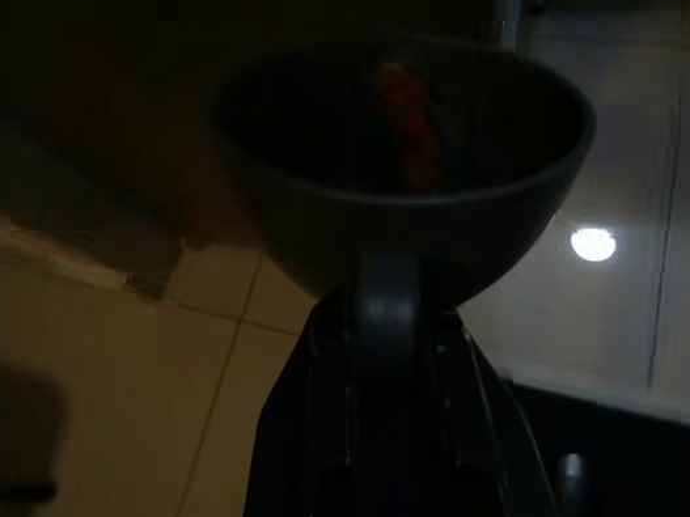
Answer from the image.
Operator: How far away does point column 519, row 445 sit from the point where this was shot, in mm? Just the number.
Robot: 69
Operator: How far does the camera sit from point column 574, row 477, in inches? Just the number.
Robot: 24.1
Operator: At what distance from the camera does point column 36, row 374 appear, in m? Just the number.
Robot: 0.868
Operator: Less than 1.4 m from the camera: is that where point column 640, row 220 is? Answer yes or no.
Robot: yes
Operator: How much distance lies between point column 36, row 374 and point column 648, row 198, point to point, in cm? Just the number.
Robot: 96.5
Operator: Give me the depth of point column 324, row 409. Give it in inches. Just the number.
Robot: 2.8
